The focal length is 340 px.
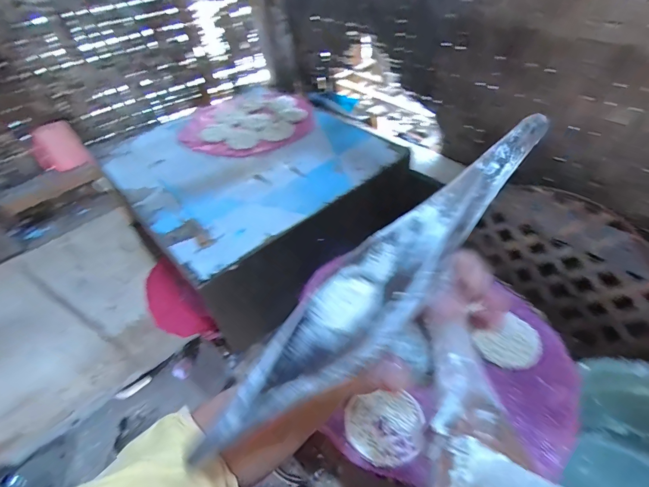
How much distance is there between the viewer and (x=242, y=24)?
1138 mm

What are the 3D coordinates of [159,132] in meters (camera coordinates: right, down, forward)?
(-0.439, -0.295, 0.902)

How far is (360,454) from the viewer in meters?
0.368

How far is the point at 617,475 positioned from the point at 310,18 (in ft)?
4.338

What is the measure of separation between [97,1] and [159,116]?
0.319 metres

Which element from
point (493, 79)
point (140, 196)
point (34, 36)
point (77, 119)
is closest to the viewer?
point (140, 196)

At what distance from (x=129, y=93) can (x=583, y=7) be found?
115.7 cm

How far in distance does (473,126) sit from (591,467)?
727mm

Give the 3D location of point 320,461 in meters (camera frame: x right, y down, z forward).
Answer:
(-0.007, 0.354, 0.550)

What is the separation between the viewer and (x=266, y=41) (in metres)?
1.194

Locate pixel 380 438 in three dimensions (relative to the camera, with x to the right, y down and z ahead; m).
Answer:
(0.062, 0.218, 0.378)

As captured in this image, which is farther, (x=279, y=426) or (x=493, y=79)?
(x=493, y=79)

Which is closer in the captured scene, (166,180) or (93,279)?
(166,180)

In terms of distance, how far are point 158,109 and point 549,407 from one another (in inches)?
49.54

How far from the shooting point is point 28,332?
1.051 m

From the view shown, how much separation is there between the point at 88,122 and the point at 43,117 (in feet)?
0.360

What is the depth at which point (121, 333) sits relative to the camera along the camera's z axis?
1.268 m

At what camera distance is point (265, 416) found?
0.180 meters

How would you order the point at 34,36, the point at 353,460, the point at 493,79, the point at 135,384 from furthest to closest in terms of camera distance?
the point at 135,384
the point at 34,36
the point at 493,79
the point at 353,460

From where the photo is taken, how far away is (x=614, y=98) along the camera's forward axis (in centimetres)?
60.7

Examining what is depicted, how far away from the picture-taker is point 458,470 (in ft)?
0.550

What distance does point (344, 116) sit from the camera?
1148 mm

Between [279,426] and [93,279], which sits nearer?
[279,426]
